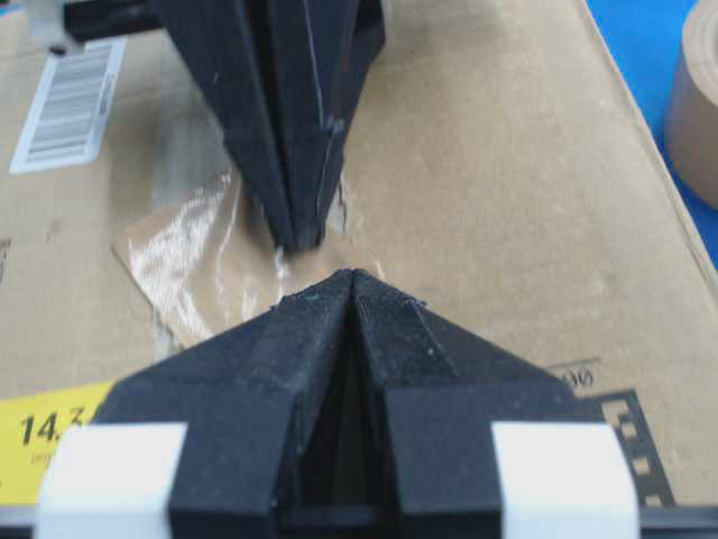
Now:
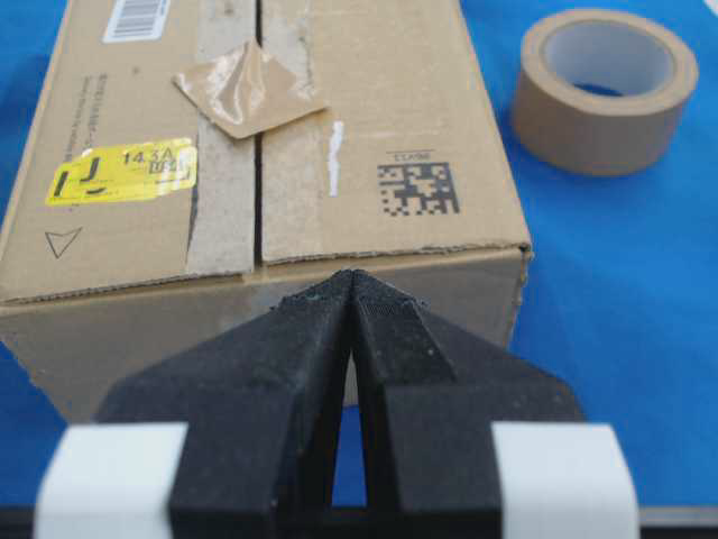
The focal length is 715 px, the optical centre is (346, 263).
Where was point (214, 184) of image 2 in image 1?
hidden
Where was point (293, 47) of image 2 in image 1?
hidden
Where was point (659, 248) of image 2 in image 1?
out of view
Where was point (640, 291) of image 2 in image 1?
out of view
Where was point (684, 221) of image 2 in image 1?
out of view
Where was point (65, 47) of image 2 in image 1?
out of view
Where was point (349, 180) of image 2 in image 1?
hidden
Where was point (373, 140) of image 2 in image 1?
hidden
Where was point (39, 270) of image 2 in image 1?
out of view
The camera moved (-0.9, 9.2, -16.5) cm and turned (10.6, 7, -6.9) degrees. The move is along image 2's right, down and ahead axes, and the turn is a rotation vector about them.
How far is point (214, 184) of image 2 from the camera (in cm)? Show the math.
Match in image 1: hidden, so can't triangulate
Depth by eye ≈ 28.8 cm
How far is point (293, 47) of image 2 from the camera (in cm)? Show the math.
Match in image 1: hidden, so can't triangulate
Depth by eye ≈ 34.7 cm
